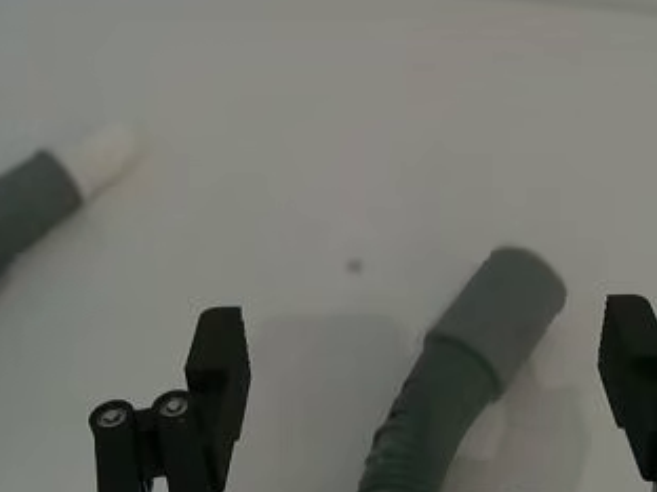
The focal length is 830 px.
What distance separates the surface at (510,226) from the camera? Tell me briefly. The surface at (510,226) appears at a camera distance of 11.2 in.
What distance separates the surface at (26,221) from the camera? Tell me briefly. The surface at (26,221) appears at a camera distance of 11.6 in.
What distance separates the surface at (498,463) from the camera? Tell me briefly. The surface at (498,463) appears at a camera distance of 9.2 in.
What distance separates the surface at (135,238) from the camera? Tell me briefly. The surface at (135,238) appears at a camera distance of 11.8 in.
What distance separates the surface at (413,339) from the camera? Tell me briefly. The surface at (413,339) appears at a camera distance of 10.3 in.
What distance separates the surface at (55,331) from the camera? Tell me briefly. The surface at (55,331) appears at a camera distance of 11.0 in.
